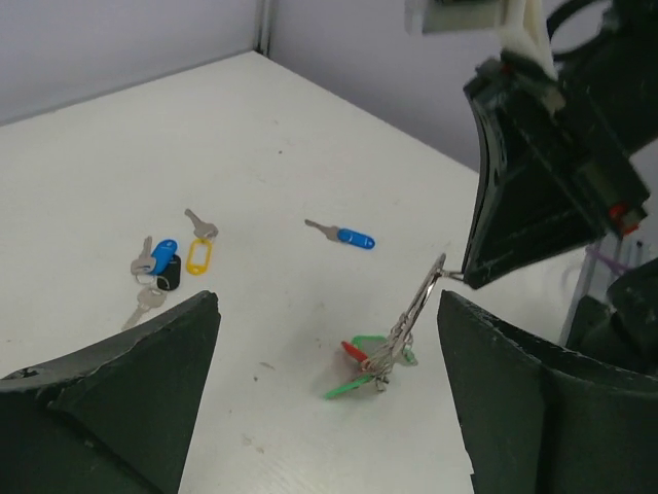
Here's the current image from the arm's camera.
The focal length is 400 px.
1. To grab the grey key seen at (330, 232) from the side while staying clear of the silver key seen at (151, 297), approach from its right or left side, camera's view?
right
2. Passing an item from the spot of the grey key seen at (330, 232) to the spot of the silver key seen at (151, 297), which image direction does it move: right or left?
left
